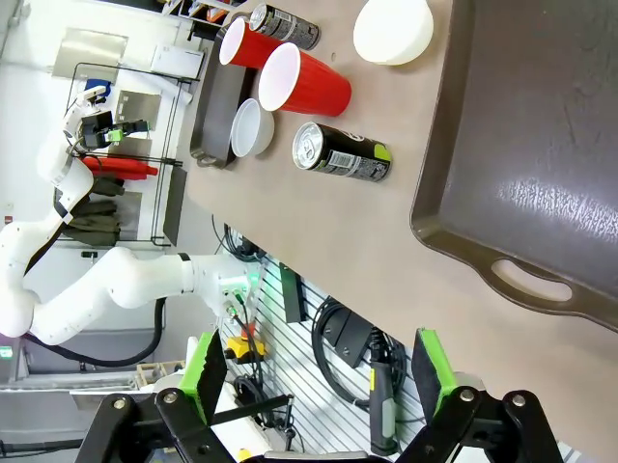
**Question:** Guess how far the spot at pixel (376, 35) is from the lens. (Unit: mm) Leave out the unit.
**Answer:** 375

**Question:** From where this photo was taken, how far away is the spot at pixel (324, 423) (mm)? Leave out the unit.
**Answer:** 715

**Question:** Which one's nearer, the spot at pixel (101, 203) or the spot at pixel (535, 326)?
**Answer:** spot at pixel (535, 326)

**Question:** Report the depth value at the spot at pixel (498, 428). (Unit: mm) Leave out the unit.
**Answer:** 81

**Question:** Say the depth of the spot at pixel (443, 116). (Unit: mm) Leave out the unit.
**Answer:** 338

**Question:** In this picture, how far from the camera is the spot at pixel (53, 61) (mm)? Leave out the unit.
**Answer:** 2754

